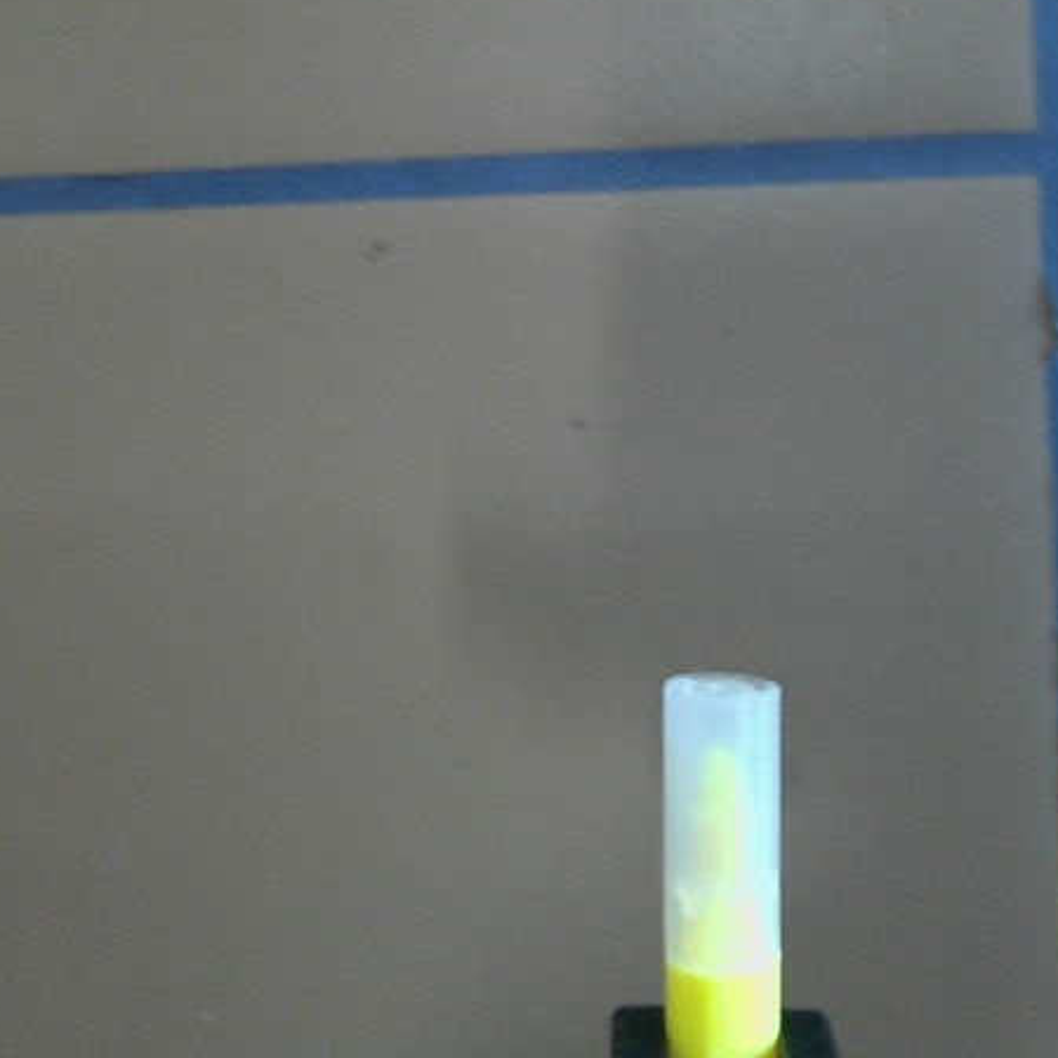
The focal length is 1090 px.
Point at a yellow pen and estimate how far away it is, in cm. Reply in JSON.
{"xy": [719, 715], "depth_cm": 12.4}
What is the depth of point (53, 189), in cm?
27.7
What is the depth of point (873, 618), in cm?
24.1
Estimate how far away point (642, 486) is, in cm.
25.0
